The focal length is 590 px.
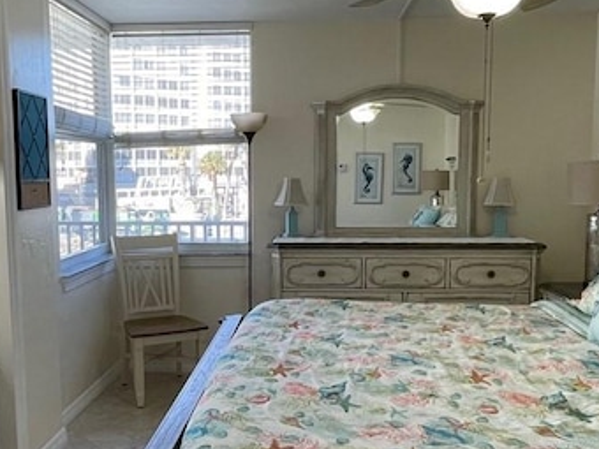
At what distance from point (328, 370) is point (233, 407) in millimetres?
439

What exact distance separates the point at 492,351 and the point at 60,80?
280 centimetres

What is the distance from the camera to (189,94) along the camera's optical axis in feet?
14.0

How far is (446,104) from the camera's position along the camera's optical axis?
417cm

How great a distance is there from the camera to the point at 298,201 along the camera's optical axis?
13.3 ft

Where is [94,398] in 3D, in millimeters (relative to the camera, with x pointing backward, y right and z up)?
(-3698, -1327, -1127)

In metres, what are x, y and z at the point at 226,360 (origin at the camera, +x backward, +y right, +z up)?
(-2.09, -0.27, -0.49)

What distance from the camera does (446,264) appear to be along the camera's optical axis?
383cm

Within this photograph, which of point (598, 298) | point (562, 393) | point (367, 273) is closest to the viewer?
point (562, 393)

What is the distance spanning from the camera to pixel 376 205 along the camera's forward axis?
165 inches

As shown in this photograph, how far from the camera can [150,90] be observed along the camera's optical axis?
13.9 feet

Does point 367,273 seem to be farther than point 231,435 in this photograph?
Yes

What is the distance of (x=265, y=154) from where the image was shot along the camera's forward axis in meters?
4.22

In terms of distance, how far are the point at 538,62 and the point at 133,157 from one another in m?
2.92

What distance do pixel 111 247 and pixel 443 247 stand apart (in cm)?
230

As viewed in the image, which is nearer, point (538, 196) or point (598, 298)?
point (598, 298)

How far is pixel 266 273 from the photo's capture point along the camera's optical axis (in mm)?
4308

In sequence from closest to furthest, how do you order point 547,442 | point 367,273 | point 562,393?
1. point 547,442
2. point 562,393
3. point 367,273

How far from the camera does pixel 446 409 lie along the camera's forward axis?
1.70m

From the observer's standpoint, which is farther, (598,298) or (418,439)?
(598,298)

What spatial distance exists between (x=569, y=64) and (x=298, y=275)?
7.70ft

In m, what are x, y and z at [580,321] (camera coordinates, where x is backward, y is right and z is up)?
(-2.53, 1.18, -0.41)

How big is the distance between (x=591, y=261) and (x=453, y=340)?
1.77m
